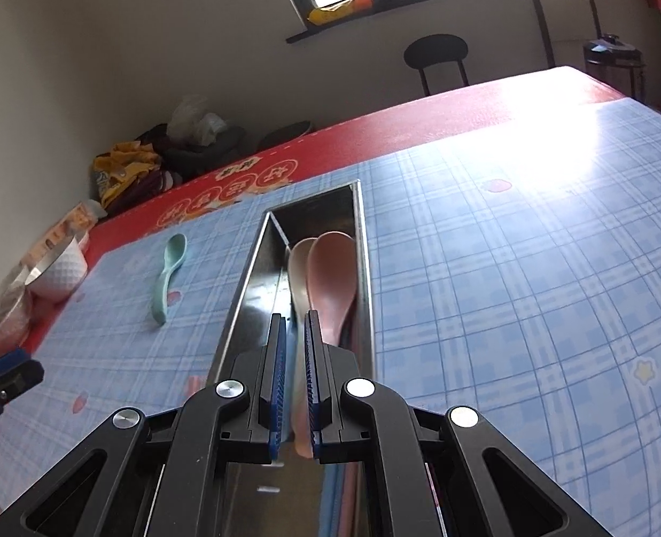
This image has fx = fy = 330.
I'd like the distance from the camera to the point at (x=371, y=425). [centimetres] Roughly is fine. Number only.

7

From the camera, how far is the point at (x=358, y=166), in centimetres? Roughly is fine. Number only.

40

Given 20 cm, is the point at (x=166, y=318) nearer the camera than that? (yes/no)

no

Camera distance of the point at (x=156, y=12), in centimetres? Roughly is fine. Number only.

91

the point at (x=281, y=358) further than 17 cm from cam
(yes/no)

no

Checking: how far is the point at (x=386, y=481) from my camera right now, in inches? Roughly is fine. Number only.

2

